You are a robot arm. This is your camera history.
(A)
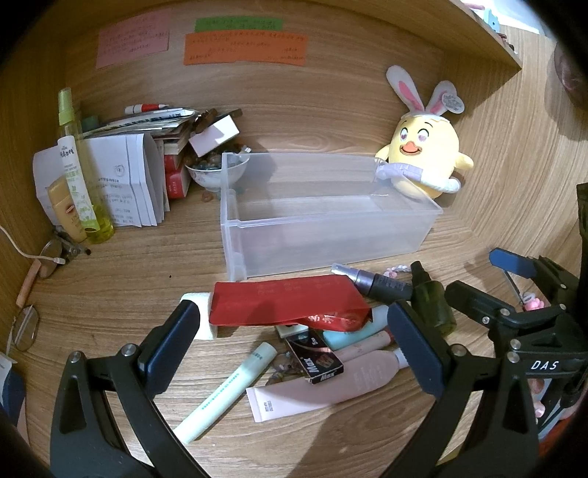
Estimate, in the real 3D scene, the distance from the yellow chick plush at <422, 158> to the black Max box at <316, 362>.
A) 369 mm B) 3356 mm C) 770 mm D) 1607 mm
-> A
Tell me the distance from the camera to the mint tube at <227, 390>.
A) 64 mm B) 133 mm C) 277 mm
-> B
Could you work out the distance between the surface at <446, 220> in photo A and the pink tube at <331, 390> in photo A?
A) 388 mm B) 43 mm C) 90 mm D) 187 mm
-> A
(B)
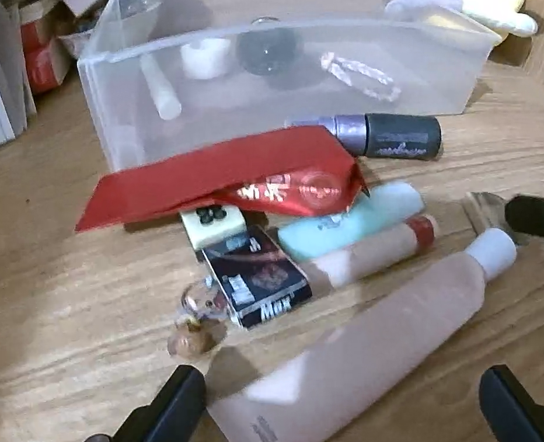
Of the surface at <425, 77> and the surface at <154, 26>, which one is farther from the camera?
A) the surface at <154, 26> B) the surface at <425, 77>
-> A
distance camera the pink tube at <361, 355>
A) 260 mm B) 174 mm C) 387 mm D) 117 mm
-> D
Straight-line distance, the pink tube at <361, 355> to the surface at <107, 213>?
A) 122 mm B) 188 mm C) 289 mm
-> A
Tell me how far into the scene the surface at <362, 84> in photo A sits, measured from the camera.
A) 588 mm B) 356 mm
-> B
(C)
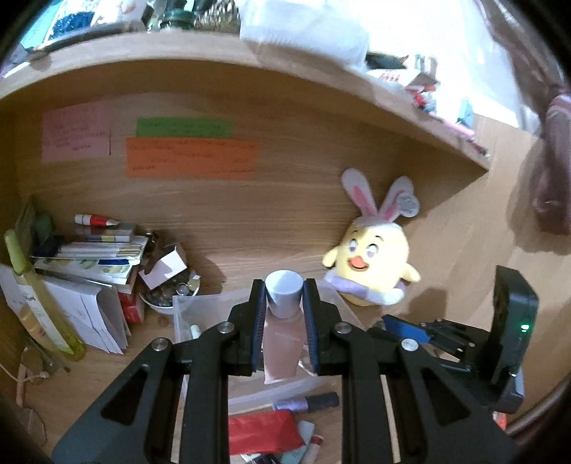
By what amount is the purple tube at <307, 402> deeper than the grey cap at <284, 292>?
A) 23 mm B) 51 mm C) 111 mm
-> C
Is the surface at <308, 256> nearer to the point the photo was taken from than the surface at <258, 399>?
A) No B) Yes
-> A
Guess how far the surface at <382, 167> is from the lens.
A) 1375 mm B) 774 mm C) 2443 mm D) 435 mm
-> D
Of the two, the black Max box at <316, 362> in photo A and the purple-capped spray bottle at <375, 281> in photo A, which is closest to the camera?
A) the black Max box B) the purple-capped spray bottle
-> A
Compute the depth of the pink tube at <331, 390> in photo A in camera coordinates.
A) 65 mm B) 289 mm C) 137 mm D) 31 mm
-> C
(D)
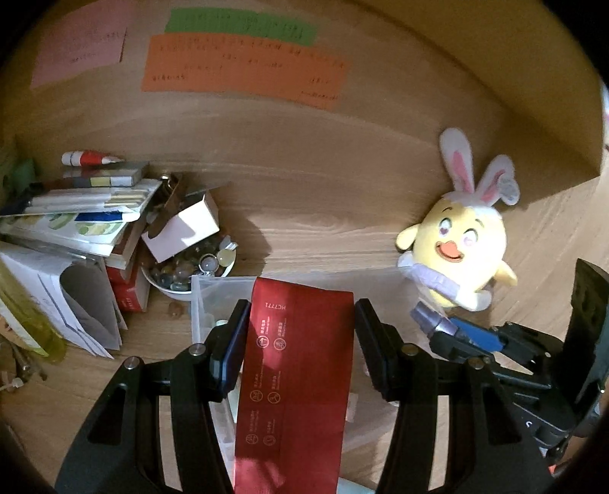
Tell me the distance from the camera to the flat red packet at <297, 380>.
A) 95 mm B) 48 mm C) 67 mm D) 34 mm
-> A
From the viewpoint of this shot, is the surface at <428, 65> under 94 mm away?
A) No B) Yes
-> A
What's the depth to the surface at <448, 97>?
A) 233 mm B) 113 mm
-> A
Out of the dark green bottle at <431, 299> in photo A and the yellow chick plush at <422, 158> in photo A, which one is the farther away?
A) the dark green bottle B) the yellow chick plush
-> B
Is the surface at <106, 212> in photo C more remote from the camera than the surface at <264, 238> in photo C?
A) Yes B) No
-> B
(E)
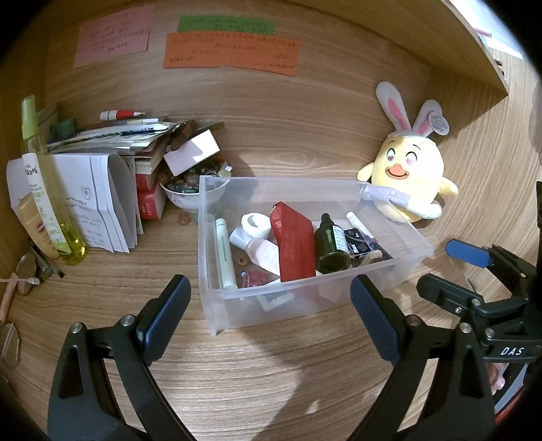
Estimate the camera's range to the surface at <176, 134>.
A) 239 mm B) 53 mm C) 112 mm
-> A
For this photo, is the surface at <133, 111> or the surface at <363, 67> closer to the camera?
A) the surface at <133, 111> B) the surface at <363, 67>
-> A
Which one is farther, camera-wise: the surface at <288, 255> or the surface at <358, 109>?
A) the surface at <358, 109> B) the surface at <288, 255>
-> A
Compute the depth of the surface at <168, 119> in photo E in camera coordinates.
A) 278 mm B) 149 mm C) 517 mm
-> A
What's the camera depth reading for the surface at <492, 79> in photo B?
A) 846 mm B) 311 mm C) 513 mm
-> B
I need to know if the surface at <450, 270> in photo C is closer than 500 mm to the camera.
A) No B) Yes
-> B
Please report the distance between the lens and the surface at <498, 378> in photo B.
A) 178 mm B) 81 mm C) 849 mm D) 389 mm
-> B
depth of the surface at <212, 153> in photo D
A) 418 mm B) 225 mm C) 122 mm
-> B
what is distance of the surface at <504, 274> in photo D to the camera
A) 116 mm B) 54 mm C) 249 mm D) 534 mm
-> C
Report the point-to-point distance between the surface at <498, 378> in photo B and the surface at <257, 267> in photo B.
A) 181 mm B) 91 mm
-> B
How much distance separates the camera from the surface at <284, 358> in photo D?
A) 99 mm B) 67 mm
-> A
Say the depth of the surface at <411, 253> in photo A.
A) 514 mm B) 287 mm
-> B
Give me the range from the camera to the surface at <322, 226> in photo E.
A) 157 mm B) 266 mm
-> B
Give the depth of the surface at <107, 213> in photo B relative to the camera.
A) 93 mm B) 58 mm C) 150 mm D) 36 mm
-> C
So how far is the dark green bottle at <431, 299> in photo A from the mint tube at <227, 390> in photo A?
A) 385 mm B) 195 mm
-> B
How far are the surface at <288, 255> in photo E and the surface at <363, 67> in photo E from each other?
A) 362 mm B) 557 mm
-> A
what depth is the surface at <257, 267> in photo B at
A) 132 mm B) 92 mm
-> A
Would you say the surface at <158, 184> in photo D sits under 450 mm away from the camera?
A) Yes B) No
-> A
